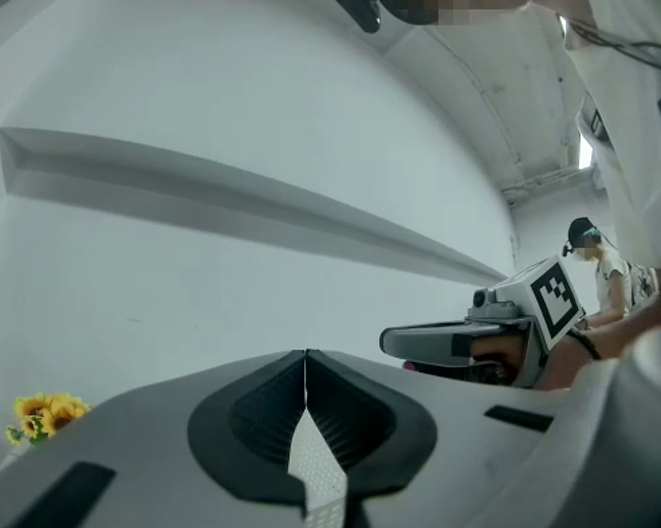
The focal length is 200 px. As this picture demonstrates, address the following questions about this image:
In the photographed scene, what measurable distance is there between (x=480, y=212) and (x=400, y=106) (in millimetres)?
1221

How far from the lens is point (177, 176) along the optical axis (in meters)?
0.460

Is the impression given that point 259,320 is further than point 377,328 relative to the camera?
No

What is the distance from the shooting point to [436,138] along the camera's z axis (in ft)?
4.262

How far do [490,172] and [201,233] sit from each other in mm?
3626

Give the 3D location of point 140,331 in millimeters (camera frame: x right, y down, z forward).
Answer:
(-508, 200, 403)

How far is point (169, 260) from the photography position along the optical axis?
46.1cm

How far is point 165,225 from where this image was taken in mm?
457

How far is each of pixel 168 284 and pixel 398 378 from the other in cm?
60.3

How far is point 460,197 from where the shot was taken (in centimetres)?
134.3

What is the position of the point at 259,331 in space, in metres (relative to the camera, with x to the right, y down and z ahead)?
(-0.212, 0.210, 0.582)

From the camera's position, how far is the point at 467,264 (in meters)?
1.493

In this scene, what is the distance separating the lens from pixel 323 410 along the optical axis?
91 millimetres

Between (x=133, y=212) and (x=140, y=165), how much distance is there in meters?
0.138

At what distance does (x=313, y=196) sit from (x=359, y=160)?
11.10 inches

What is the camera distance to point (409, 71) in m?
1.353

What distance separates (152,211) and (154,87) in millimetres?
369

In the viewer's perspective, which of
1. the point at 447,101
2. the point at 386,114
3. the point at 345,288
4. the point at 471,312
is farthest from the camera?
the point at 447,101

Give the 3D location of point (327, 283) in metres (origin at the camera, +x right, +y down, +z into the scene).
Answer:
(-0.009, 0.071, 0.737)

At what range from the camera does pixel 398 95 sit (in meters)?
1.087

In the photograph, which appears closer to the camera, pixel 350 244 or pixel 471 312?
pixel 471 312

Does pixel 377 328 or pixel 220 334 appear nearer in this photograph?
pixel 220 334

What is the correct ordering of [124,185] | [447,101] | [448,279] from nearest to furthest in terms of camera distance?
[124,185]
[448,279]
[447,101]
